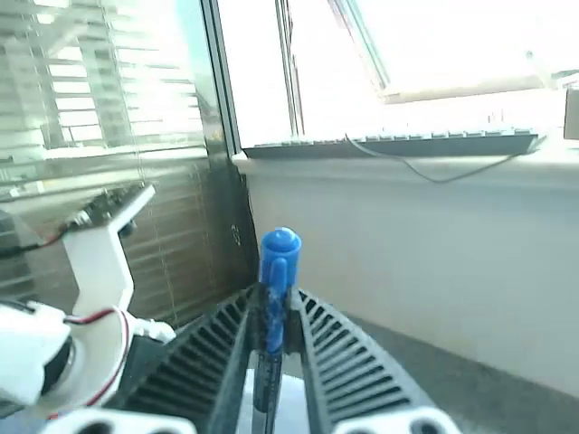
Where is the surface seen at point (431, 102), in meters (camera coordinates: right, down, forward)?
(0.312, -0.270, 0.961)

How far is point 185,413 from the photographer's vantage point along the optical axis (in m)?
0.078

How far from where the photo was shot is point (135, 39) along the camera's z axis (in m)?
0.712

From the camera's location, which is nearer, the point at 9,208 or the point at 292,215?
the point at 9,208

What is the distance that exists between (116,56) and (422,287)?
62.4cm

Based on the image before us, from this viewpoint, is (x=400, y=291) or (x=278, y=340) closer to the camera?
(x=278, y=340)

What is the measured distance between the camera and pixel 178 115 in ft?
2.517

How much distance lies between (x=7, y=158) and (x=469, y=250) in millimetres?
668

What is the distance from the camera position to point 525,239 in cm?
46.9

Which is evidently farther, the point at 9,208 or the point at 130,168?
the point at 130,168

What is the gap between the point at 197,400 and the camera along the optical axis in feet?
0.268

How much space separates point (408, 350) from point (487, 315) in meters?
0.129

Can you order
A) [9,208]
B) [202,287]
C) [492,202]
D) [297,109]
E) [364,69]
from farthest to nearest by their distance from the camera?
[364,69] > [297,109] > [202,287] > [9,208] > [492,202]

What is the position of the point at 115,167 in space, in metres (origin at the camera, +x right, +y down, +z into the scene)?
(-0.317, -0.085, 0.704)

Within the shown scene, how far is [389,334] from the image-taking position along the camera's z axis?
2.117ft

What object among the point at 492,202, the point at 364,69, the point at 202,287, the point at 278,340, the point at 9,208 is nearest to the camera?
the point at 278,340

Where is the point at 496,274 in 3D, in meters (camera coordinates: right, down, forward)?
(0.244, 0.071, 0.507)

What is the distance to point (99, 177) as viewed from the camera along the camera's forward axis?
68.7 centimetres

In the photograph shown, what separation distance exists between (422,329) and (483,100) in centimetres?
53.5

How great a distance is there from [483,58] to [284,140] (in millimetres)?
465

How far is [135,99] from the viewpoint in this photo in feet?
2.353

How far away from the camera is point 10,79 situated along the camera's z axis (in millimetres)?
603

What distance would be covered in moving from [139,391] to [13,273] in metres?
0.671
